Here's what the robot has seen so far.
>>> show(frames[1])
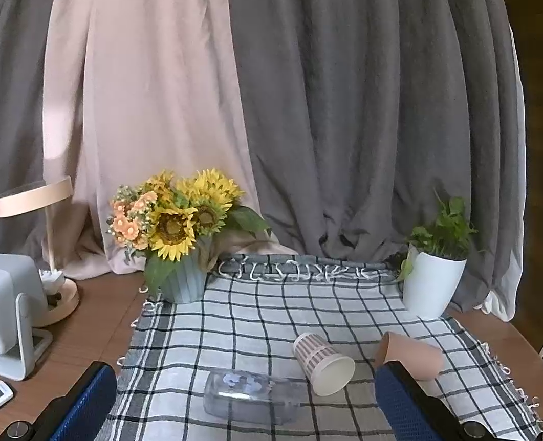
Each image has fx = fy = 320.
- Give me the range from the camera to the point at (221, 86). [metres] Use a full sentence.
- In camera coordinates, the point at (221, 86) has a depth of 0.658m.
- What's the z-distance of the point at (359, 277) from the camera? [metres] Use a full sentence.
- The distance between the lens and the point at (359, 277) is 0.780m.
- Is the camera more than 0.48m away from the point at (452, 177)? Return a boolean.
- True
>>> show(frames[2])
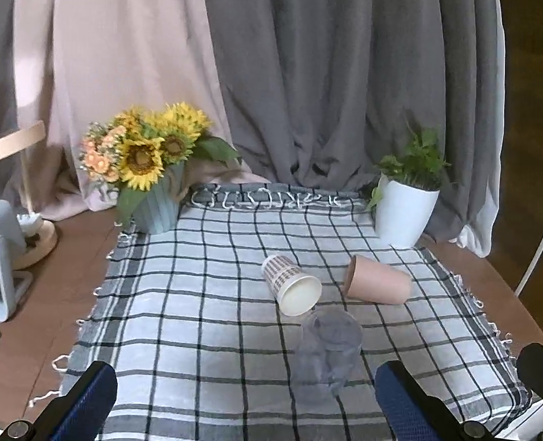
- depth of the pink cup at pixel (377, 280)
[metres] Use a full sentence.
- Seen from the camera, the pink cup at pixel (377, 280) lies at a depth of 0.487m.
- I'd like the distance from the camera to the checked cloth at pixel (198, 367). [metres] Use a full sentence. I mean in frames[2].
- The estimated depth of the checked cloth at pixel (198, 367) from the camera is 0.375m.
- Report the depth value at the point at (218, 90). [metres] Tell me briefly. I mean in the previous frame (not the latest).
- The point at (218, 90) sits 0.640m from the camera.
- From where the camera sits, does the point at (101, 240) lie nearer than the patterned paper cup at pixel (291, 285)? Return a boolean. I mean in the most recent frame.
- False
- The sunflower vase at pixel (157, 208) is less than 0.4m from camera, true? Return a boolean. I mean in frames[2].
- False
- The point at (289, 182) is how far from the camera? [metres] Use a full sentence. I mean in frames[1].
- The z-distance from the camera to the point at (289, 182) is 0.724m.
